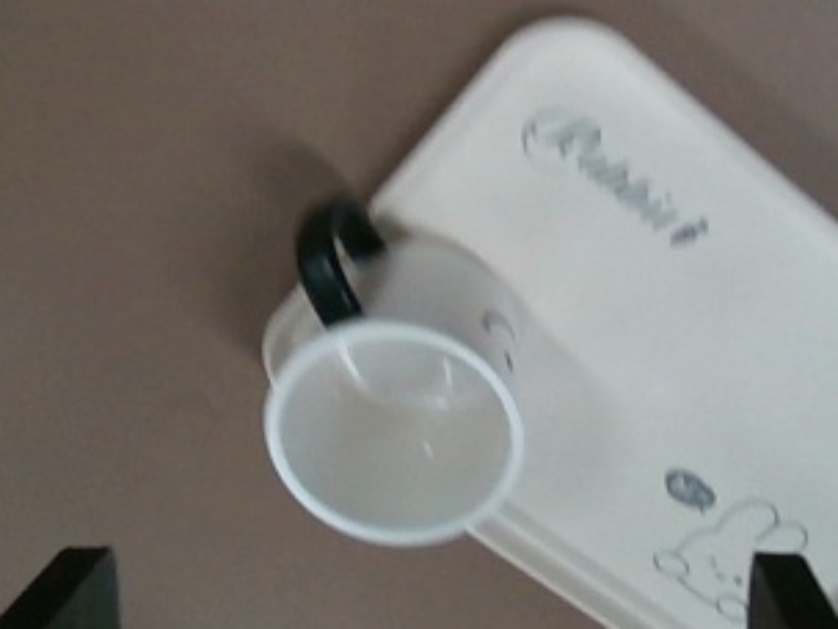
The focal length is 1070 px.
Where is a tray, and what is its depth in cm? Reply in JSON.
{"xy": [740, 387], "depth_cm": 47.7}
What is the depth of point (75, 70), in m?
0.44
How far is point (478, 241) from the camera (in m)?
0.46
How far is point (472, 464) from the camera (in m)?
0.42
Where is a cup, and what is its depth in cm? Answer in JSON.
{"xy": [395, 440], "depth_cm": 45.6}
